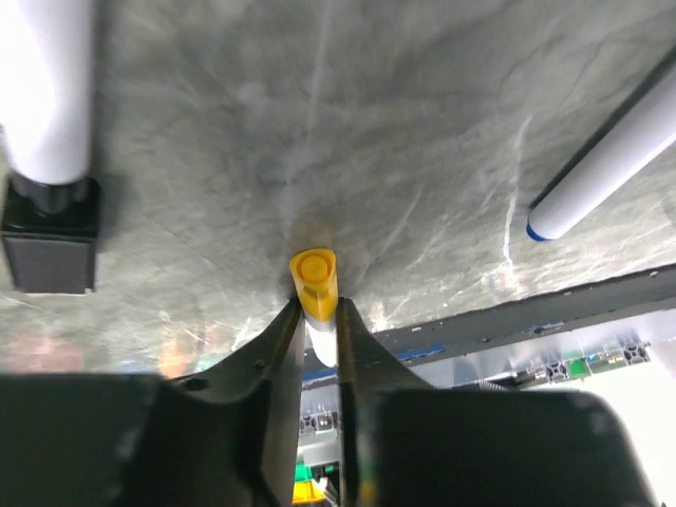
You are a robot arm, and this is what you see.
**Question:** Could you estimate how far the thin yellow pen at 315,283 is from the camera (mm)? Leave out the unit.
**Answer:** 109

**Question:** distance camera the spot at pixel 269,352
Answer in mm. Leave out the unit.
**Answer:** 91

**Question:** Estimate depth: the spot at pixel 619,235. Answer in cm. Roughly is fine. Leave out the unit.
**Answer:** 13

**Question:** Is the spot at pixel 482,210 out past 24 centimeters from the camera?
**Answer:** no

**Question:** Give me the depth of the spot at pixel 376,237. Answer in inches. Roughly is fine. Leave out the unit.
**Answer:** 4

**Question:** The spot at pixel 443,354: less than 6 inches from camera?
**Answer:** no

